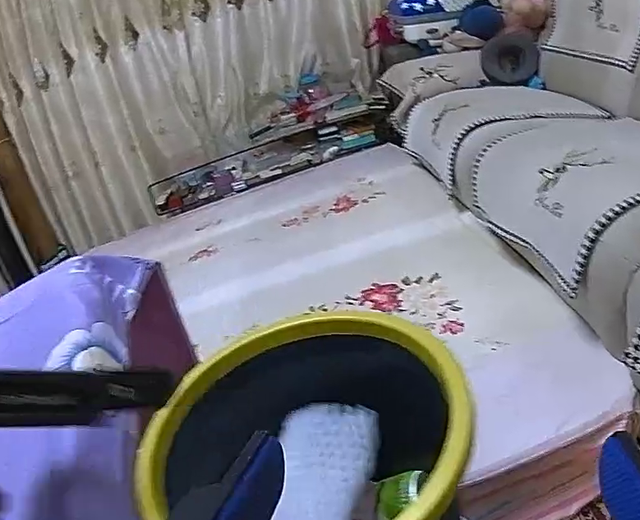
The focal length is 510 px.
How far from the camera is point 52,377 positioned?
18.3 centimetres

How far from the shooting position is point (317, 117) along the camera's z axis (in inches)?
101.55

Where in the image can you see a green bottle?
[398, 491]

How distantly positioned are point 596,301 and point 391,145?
177.1cm

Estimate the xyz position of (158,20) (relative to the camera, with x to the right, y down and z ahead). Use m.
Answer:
(-0.982, -1.346, 2.554)

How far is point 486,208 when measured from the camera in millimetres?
1282

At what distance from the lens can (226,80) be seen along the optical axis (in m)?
2.782

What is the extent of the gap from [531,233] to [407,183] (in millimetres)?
962

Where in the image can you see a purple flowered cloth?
(58, 307)

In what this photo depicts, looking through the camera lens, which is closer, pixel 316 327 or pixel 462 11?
pixel 316 327

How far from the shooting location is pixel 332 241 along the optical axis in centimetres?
171.0

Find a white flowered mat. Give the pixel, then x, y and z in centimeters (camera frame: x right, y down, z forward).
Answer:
[320, 232], at (0.2, -9.6, 179.8)

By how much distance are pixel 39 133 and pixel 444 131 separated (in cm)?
238.0

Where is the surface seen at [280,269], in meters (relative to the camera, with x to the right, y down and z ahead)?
(-0.129, 0.028, 1.647)

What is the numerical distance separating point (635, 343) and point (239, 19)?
263.6cm

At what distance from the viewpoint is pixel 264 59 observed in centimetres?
273.8

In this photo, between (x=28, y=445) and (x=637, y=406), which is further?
(x=637, y=406)

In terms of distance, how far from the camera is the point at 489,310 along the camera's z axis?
44.03 inches

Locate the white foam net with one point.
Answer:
(325, 483)

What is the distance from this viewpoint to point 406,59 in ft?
7.278

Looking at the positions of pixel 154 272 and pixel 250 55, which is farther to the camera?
pixel 250 55
